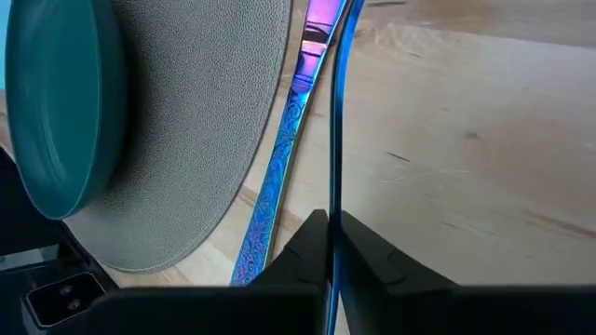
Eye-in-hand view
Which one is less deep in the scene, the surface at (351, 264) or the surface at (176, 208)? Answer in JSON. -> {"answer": "surface at (351, 264)"}
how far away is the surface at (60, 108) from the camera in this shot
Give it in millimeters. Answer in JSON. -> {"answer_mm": 270}
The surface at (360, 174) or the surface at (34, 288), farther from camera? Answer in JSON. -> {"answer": "surface at (34, 288)"}
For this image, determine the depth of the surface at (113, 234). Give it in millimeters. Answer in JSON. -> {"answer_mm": 246}
